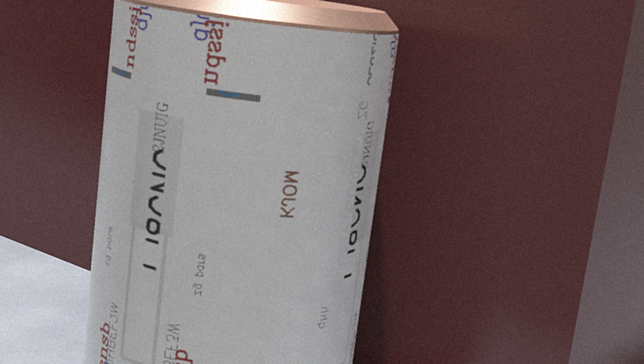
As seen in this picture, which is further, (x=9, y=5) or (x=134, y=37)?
(x=9, y=5)

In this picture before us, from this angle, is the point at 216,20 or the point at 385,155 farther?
the point at 385,155

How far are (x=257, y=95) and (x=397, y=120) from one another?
0.069 metres

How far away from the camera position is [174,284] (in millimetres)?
249

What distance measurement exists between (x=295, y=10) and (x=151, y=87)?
39 millimetres

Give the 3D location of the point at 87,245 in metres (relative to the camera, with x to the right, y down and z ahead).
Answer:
(-0.086, 0.023, 0.381)

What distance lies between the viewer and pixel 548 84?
0.882 ft

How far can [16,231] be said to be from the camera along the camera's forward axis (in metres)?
0.405

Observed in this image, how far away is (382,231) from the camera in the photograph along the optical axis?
303 mm

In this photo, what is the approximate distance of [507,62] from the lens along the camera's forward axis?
275 mm

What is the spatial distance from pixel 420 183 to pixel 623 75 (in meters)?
0.065

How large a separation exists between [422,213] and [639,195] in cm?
6.1

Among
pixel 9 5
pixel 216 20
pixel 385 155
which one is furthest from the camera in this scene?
pixel 9 5

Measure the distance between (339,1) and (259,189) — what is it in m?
0.085

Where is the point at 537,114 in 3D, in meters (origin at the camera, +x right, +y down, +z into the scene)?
(0.057, -0.018, 0.272)

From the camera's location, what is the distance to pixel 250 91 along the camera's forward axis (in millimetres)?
238

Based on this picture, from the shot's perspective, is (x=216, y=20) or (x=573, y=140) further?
(x=573, y=140)

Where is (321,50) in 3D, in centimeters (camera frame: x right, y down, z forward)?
(0.0, -3.1, 24.0)

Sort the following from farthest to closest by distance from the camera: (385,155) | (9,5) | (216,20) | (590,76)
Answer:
(9,5) → (385,155) → (590,76) → (216,20)

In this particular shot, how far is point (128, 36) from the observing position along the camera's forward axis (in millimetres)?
249

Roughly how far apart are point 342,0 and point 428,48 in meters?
0.033

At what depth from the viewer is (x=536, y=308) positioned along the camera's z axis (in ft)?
0.907

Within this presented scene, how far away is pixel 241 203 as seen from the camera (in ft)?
0.798
